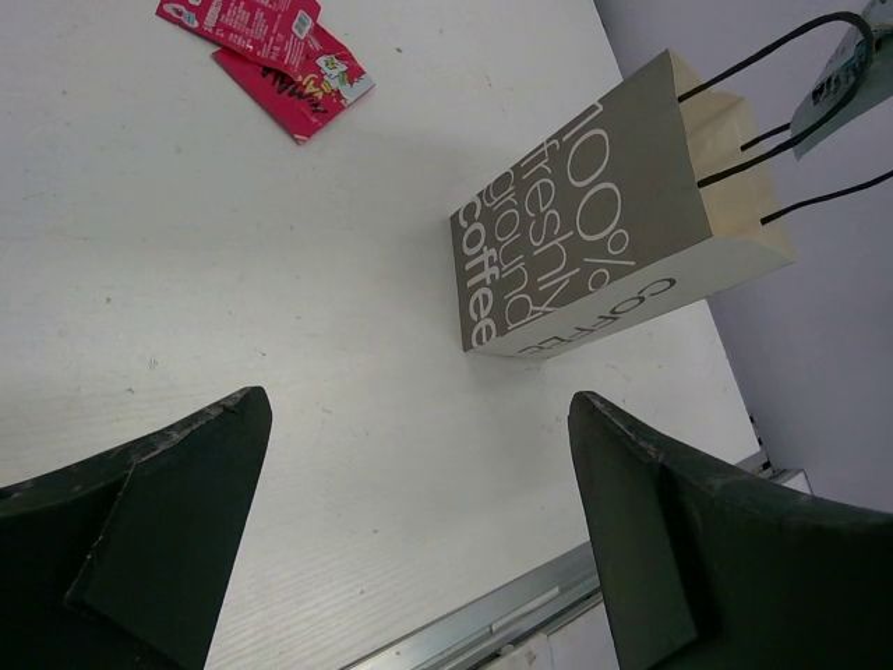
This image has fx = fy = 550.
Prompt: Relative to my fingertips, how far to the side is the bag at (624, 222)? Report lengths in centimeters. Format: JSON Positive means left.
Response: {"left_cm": -11.7}

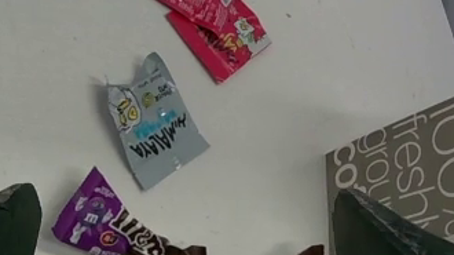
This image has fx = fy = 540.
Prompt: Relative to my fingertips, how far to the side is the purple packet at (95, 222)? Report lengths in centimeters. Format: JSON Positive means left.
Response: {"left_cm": 7.4}

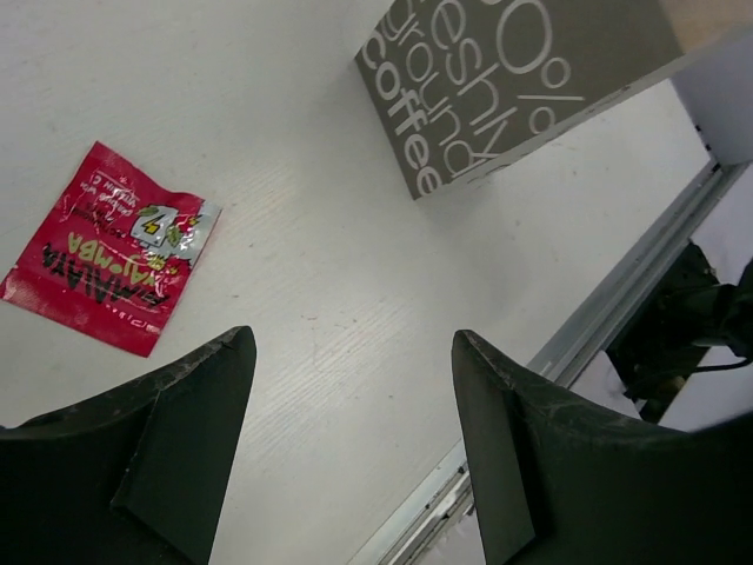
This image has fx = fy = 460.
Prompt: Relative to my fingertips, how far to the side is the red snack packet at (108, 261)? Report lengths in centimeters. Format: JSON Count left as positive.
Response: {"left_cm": 15.4}

